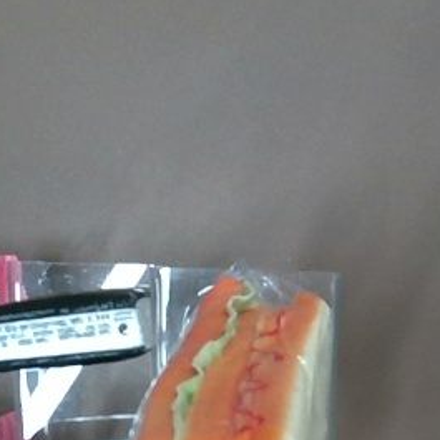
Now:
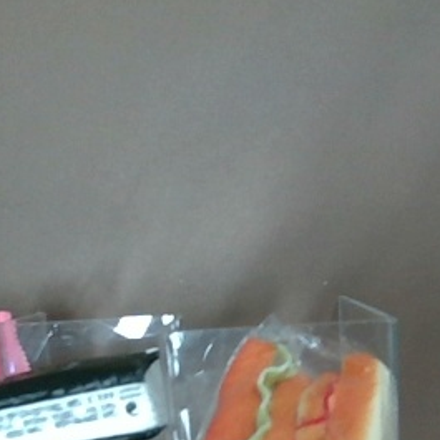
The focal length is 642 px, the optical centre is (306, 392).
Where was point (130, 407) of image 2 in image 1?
[122, 328]
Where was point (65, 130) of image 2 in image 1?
[74, 107]
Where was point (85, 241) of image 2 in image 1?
[83, 204]
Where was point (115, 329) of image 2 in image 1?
[103, 283]
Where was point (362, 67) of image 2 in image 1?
[333, 78]
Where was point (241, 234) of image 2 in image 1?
[220, 211]
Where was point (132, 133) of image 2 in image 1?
[131, 115]
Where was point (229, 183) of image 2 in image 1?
[213, 165]
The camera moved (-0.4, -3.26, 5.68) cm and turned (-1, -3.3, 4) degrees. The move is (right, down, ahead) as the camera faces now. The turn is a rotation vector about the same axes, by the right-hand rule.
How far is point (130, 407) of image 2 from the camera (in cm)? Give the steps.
Match in image 1: (122, 328)
Lens distortion: small
Without the rotation = (122, 328) rotated by (1, 3.3, -4) degrees = (157, 329)
Shift in y = 329 - 407 = -78 px
Pixels from centre = 329 - 392 = -63 px
Depth = (focal length * move down - pixels from centre * move ahead) / shift = (642 * (-3.26) - (-63) * 5.68) / (-78) = (-2092.92 - (-357.84)) / (-78) = -1735.08 / (-78) = 22.2 cm
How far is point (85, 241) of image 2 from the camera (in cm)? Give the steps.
Match in image 1: (83, 204)
Lens distortion: small
Without the rotation = (83, 204) rotated by (1, 3.3, -4) degrees = (110, 210)
Shift in y = 210 - 241 = -31 px
Pixels from centre = 210 - 392 = -182 px
Depth = (focal length * move down - pixels from centre * move ahead) / shift = (642 * (-3.26) - (-182) * 5.68) / (-31) = (-2092.92 - (-1033.76)) / (-31) = -1059.16 / (-31) = 34.2 cm
